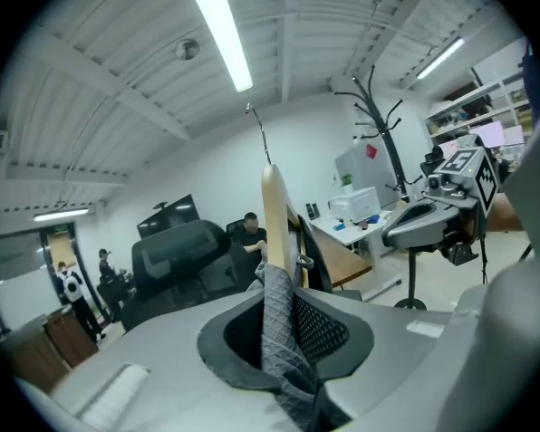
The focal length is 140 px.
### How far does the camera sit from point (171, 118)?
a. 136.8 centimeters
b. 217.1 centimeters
a. 136.8 centimeters

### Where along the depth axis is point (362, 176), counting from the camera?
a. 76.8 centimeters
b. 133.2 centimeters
b. 133.2 centimeters

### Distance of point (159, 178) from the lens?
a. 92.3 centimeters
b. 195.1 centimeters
b. 195.1 centimeters

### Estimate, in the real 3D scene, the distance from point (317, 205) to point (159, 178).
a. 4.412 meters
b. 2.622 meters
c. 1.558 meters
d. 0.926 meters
b. 2.622 meters

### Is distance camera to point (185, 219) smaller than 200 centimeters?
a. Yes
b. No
a. Yes

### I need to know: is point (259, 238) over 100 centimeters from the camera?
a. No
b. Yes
b. Yes

